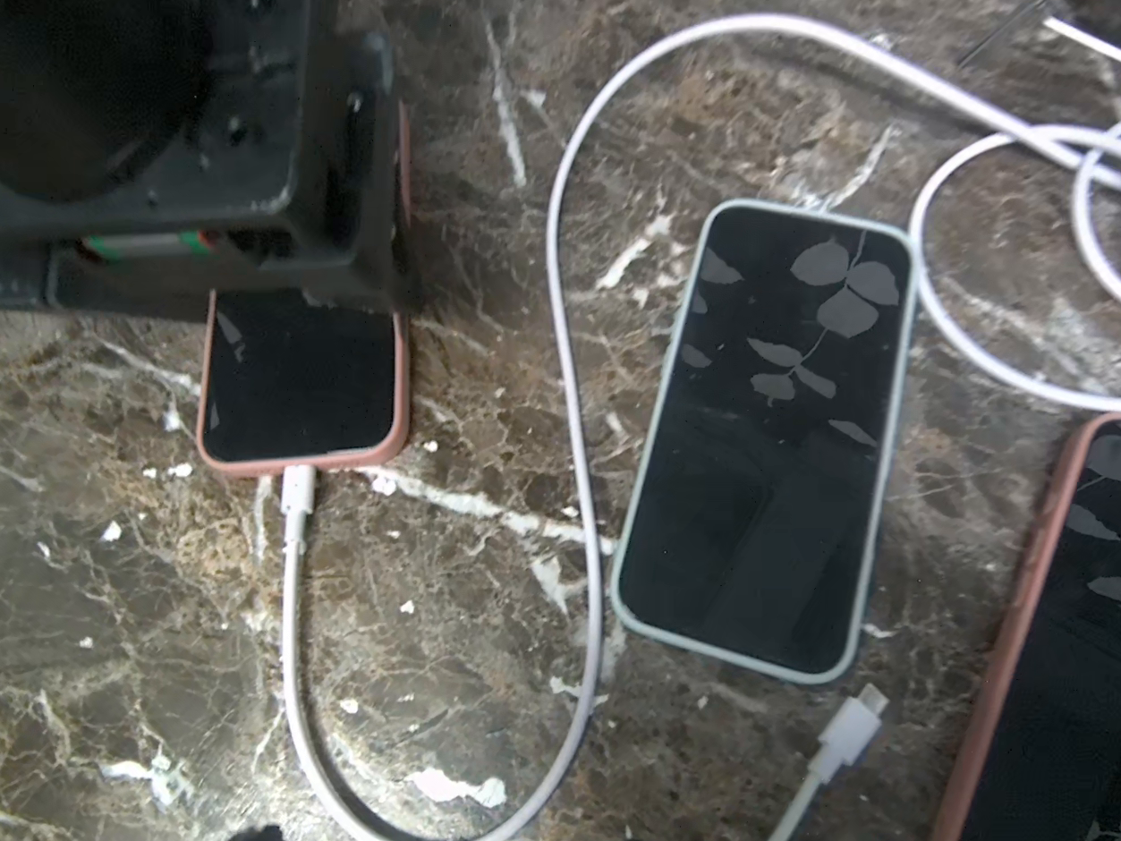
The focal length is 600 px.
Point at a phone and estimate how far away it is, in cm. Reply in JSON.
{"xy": [743, 554], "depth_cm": 18.4}
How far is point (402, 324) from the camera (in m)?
0.22
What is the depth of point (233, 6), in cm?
12.2
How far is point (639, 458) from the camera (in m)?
0.20
